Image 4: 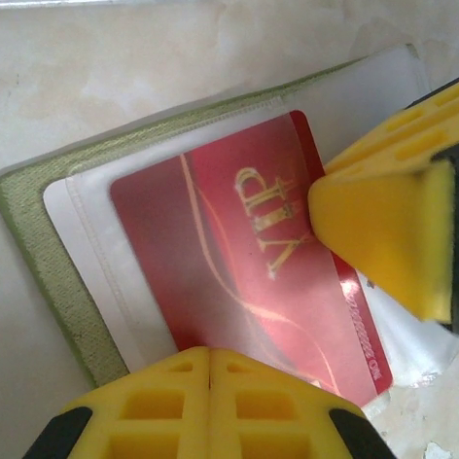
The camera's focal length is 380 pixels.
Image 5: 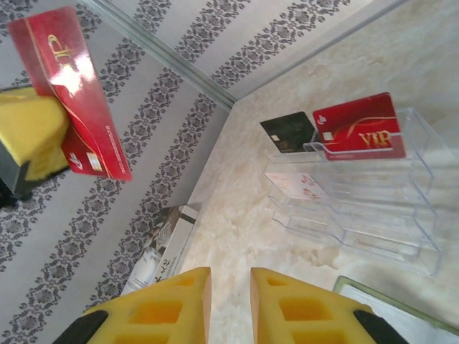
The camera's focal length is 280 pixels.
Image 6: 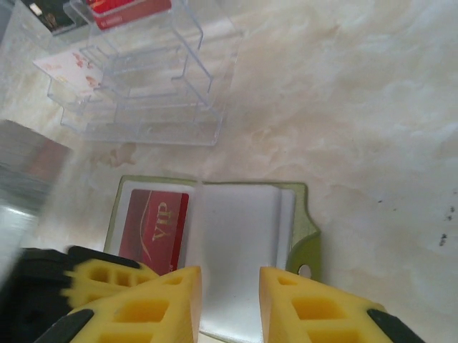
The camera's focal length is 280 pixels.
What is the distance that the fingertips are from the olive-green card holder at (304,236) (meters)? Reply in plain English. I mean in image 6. About 0.092 meters.
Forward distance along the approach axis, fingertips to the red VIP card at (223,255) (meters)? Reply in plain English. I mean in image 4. It's 0.014 meters.
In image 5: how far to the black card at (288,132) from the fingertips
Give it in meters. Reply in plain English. Looks like 0.273 meters.
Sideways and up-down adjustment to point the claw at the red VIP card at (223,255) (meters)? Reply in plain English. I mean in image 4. Move the gripper 0.003 meters to the right and 0.024 meters up.
